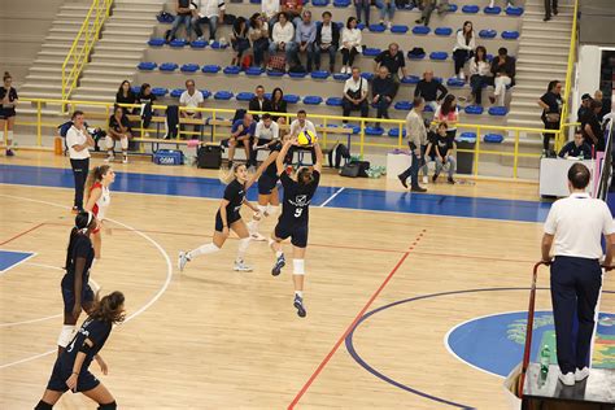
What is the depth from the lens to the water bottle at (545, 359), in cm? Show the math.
Edge pixels: (545, 344), (544, 379)
Actual size across the view ≈ 27.5 cm
Size in pixels = √((545 - 544)² + (379 - 344)²) = 35 px
Focal length ≈ 1020 px
Distance from the camera = focal length × actual size / size in pixels = 1020 × 27.5 / 35 = 801.4 cm
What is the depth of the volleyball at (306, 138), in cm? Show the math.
Edge pixels: (296, 137), (316, 137)
Actual size across the view ≈ 23.5 cm
Size in pixels = 316 - 296 = 20 px
Distance from the camera = focal length × actual size / size in pixels = 1020 × 23.5 / 20 = 1198.5 cm
